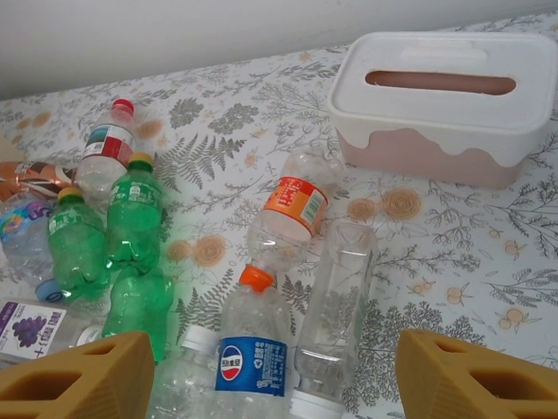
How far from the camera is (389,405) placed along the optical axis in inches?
11.84

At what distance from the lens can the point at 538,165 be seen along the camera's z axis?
1.218ft

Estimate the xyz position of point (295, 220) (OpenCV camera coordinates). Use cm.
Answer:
(1.5, 1.1, 35.4)

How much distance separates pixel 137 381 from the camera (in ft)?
0.275

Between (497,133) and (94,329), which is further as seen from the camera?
(94,329)

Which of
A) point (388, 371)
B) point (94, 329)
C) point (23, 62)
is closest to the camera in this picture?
point (388, 371)

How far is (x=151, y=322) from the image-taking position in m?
0.357

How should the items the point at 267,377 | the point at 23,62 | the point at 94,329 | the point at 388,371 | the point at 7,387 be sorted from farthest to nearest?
the point at 23,62 → the point at 94,329 → the point at 388,371 → the point at 267,377 → the point at 7,387

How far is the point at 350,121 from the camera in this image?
358 mm

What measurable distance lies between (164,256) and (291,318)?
0.175m

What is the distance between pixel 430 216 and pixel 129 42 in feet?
1.914

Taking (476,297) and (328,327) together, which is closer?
(328,327)

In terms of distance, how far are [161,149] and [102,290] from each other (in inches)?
8.56

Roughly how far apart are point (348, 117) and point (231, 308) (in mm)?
207

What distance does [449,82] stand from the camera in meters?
0.356

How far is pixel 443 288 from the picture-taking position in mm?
337

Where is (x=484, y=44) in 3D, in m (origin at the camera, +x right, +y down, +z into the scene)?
(0.195, -0.157, 0.356)

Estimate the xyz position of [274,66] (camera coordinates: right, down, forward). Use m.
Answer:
(-0.007, -0.216, 0.564)

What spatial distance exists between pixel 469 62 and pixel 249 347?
12.84 inches

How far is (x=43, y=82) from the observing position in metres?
0.759

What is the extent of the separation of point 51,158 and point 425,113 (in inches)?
22.54

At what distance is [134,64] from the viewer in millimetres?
691

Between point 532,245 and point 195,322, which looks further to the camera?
point 195,322
